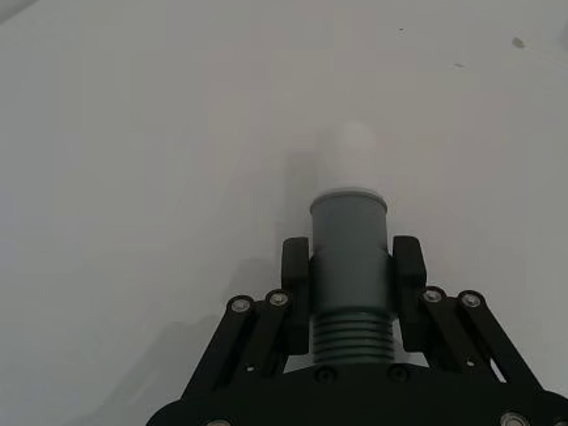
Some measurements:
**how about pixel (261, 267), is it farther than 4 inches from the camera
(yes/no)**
Yes

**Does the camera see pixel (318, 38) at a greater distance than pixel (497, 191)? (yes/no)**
Yes

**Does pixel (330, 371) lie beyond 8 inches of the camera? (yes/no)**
No

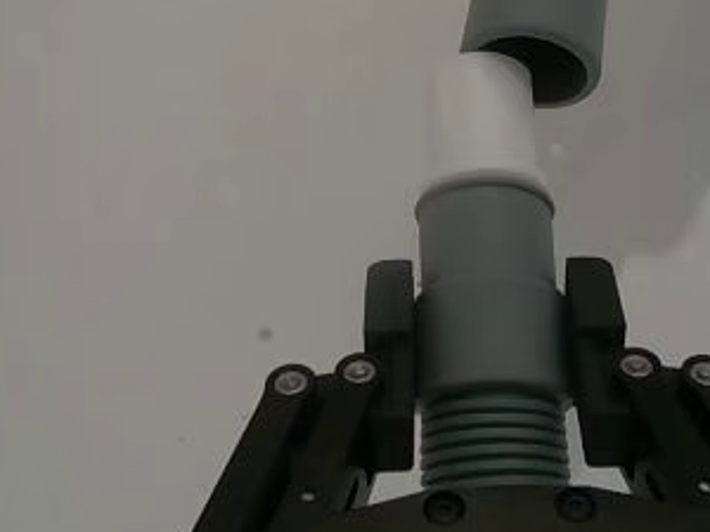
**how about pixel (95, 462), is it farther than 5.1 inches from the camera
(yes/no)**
Yes

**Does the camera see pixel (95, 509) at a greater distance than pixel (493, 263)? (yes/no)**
Yes

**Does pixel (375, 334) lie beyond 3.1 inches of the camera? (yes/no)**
Yes

